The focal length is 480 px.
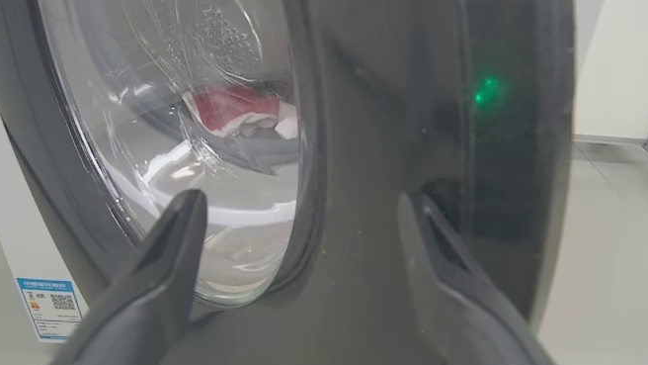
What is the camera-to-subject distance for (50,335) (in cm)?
61.2

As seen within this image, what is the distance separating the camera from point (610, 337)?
2.462 feet

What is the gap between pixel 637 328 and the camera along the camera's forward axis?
2.521ft

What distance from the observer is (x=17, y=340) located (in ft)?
2.181

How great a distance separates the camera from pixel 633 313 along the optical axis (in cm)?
79.8

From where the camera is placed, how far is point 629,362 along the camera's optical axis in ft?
2.331

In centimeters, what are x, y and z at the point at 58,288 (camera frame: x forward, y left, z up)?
(56.7, 31.4, -12.6)

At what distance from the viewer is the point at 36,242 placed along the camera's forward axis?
531 millimetres

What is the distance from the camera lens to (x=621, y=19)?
1.012 metres

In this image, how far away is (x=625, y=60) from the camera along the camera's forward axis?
1.066m
